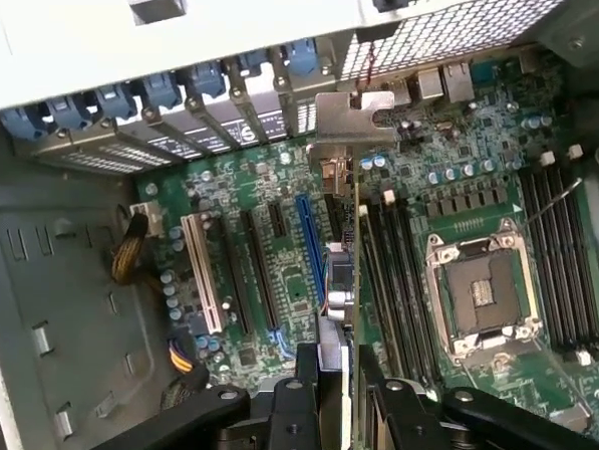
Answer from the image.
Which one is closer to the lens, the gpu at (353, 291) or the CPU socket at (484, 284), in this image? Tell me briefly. It's the gpu.
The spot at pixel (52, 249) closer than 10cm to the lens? no
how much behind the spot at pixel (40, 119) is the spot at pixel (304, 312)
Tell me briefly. Roughly 12.0cm farther from the camera.
